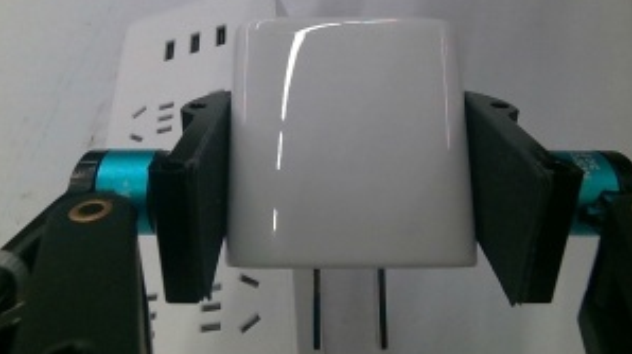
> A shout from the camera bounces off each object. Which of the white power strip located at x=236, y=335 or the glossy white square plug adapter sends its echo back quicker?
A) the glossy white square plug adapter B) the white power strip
A
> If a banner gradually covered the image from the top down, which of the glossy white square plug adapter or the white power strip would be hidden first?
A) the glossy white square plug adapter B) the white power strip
A
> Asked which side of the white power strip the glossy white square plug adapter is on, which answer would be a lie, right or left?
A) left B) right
A
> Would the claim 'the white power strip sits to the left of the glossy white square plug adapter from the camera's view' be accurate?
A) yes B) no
A
